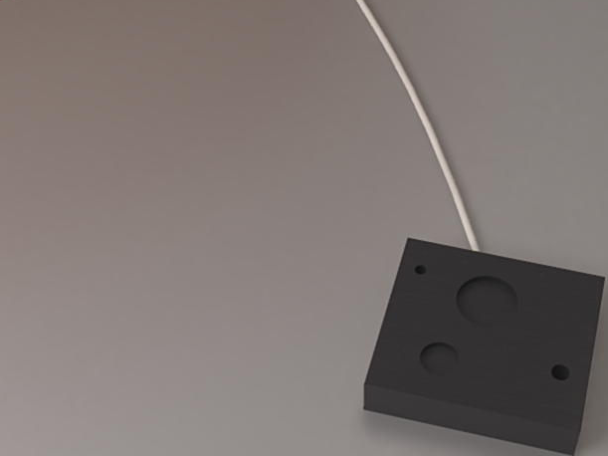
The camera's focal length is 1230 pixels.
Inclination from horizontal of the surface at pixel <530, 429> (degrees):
90
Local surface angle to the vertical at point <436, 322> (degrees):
90
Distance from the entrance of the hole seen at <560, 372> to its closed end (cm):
1
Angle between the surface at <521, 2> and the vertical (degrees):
90
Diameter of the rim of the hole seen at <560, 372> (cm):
1
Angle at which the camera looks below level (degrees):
51
